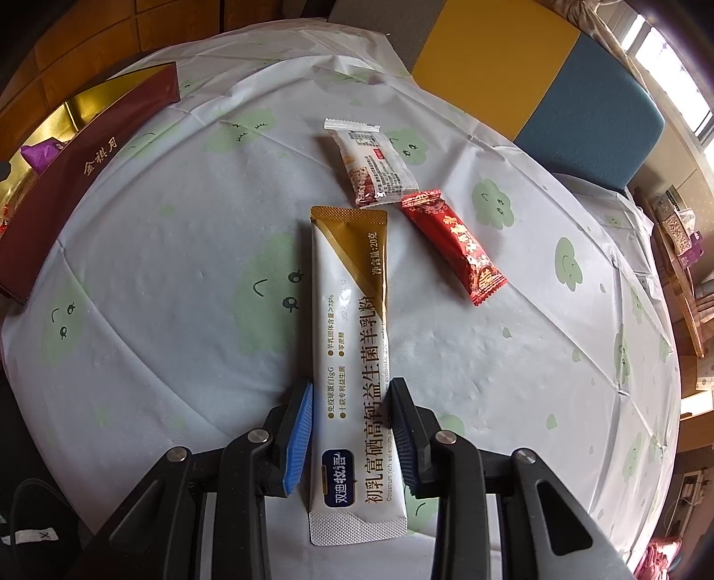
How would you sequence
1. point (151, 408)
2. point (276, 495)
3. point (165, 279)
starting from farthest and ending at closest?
point (165, 279) > point (151, 408) > point (276, 495)

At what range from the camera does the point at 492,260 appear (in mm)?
175

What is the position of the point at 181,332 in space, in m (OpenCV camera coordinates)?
(-0.082, 0.010, 0.116)

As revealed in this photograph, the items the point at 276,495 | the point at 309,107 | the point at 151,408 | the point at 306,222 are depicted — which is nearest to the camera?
the point at 276,495

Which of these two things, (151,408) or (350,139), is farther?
(350,139)

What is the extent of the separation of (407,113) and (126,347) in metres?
0.303

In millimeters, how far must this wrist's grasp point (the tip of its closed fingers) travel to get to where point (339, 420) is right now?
24

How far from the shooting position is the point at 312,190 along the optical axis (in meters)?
0.162

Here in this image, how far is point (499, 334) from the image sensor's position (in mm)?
154

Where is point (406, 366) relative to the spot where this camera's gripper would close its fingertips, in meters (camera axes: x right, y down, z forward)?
(0.027, -0.009, 0.005)

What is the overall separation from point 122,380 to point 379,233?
0.502 ft

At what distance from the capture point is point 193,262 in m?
0.129

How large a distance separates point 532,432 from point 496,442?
0.032 metres

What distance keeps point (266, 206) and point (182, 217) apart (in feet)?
0.176

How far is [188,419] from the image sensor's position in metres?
0.102

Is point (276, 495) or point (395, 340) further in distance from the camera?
point (395, 340)

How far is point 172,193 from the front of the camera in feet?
0.462

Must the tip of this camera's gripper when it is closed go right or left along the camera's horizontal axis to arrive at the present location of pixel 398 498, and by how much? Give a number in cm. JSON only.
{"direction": "right", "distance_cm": 2.0}

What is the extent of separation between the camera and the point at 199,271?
0.128 meters

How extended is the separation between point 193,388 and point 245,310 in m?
0.046

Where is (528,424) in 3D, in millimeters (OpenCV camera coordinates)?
(112, 71, 136)

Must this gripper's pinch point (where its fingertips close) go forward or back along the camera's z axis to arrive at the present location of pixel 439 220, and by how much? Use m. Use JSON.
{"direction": "forward", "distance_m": 0.028}

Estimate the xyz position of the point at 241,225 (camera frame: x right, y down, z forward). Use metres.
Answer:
(-0.062, -0.049, 0.143)

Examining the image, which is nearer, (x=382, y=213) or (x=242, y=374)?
(x=242, y=374)

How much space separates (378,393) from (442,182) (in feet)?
0.562

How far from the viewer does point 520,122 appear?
530mm

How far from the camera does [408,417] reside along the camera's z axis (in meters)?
0.087
